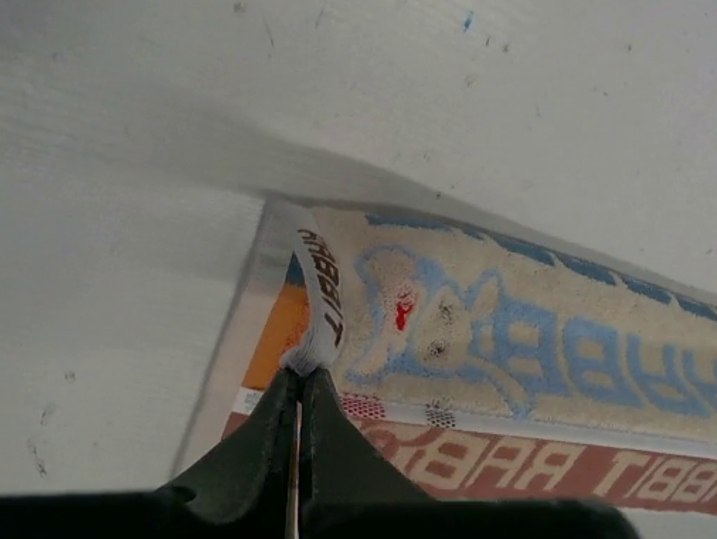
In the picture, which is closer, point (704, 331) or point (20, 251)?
point (20, 251)

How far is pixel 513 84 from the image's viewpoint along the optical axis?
208 mm

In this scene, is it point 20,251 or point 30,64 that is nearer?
point 30,64

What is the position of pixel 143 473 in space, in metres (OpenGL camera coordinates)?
(-0.102, -0.096, -0.254)

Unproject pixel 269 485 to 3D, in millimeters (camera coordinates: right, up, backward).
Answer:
(-12, -30, -75)

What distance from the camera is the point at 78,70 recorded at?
0.537ft

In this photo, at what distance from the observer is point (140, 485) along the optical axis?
25.8 cm

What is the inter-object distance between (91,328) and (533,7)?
200 millimetres

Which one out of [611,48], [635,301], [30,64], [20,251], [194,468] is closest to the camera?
[194,468]

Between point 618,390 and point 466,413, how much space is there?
0.10m

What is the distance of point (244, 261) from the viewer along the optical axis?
21.3cm

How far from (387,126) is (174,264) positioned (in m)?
0.09

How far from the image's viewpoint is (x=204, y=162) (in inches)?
7.44

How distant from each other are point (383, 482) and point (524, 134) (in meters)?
0.18

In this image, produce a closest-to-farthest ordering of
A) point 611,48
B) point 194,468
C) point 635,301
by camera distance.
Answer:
point 194,468 < point 611,48 < point 635,301

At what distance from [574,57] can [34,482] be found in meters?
0.29

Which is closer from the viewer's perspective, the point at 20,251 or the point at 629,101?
the point at 20,251

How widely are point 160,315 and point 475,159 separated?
0.14 meters

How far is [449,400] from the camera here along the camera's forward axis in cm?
26.4

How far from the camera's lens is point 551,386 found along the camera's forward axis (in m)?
0.28

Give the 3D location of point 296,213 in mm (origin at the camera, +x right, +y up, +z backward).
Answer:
(-23, 20, -204)

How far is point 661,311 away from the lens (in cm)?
29.5

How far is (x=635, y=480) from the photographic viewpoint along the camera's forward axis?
37.4 cm
